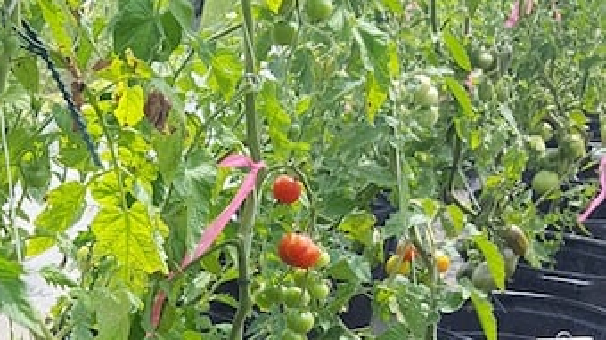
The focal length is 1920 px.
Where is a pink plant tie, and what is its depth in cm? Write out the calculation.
Pixel: (218, 221)
Edges: (150, 324), (253, 161)
Apparent span = sqrt((253 - 150)^2 + (324 - 161)^2) = 193 px
True span ≈ 17.7 cm
Distance from the camera = focal length * true span / apparent span = 1920 * 17.7 / 193 = 176.1 cm
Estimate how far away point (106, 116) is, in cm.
170.9
